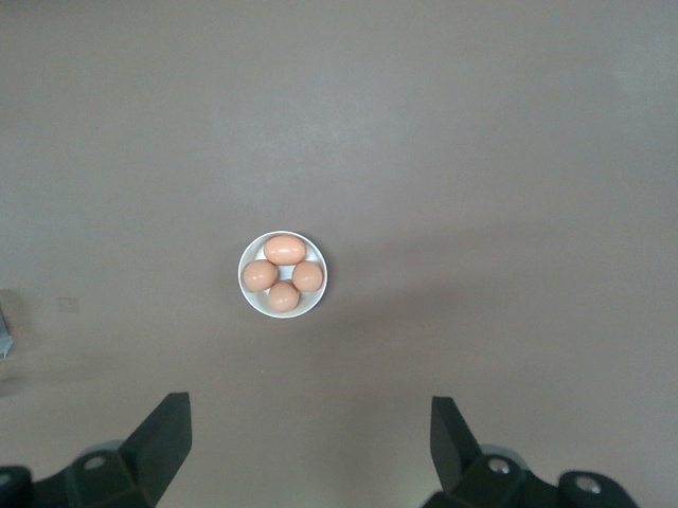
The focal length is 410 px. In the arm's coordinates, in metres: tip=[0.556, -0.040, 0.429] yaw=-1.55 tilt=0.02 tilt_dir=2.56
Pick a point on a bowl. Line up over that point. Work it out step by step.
Bowl: at (251, 260)
Where the gripper would land: (335, 256)
Offset right in the picture ≈ -0.116 m
Offset up in the picture ≈ -0.002 m
Picture right, in the arm's axes = (cos(yaw), sin(yaw)) = (cos(-1.55), sin(-1.55)) = (0.021, -1.000)
Picture up, in the arm's axes = (-sin(yaw), cos(yaw)) = (1.000, 0.021)
Move = offset right · picture right + offset up · picture up = -0.116 · (0.021, -1.000) + (-0.002) · (1.000, 0.021) = (-0.004, 0.116) m
New position = tip + move = (0.556, -0.040) + (-0.004, 0.116) = (0.552, 0.076) m
Length of the move = √((-0.004)² + 0.116²) = 0.116 m
Already lined up (within 0.02 m)? 0.116 ≥ 0.02, so no
